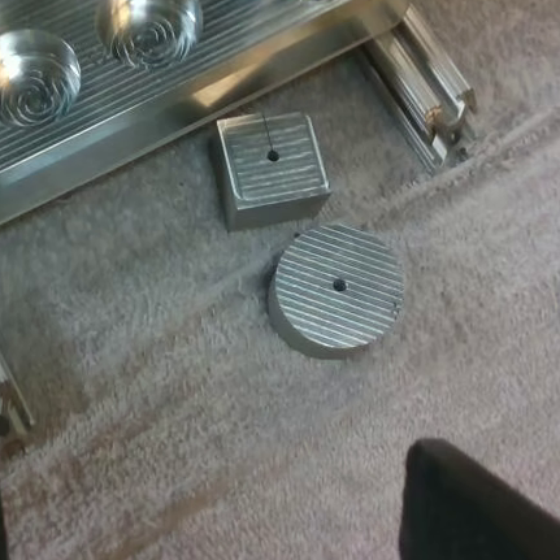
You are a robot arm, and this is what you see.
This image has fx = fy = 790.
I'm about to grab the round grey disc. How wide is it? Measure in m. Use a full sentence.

From the image, the width of the round grey disc is estimated at 0.048 m.

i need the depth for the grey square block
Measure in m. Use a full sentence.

From where the picture was taken, the grey square block is about 0.316 m away.

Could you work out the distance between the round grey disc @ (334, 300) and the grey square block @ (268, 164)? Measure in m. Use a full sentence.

The grey square block @ (268, 164) lies at a distance from the round grey disc @ (334, 300) of about 0.061 m.

